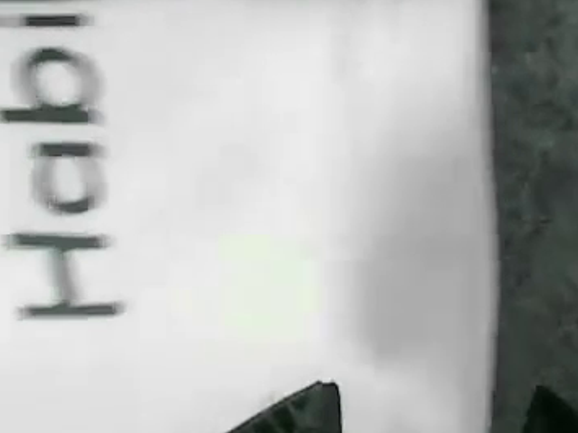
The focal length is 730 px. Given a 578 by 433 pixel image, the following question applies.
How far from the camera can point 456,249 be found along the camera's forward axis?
6.32 inches

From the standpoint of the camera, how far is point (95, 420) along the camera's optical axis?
0.581 feet

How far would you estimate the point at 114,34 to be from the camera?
0.158 metres

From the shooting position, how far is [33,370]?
0.175 meters

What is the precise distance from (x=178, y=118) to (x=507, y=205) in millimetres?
72

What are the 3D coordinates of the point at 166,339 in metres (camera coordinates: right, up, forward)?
(-0.028, -0.028, 0.171)

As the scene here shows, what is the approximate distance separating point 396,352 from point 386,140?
0.049 metres

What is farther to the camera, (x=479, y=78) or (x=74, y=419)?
(x=74, y=419)

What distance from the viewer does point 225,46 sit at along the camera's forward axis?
15.6cm

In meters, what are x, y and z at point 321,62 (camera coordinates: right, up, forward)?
(0.007, 0.031, 0.155)

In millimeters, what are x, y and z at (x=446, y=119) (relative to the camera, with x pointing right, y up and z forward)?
(33, 21, 154)

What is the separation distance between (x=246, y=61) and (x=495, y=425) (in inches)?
4.00

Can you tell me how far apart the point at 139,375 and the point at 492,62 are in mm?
105

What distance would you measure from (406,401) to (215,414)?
0.045 m

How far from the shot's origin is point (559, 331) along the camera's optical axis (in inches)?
6.42

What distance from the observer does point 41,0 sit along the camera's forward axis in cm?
15.8

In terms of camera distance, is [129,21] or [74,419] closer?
[129,21]

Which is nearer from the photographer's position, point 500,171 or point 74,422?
point 500,171

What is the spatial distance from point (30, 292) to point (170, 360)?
0.110 ft

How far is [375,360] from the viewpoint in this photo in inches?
6.59

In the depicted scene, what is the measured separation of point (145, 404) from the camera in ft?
0.574
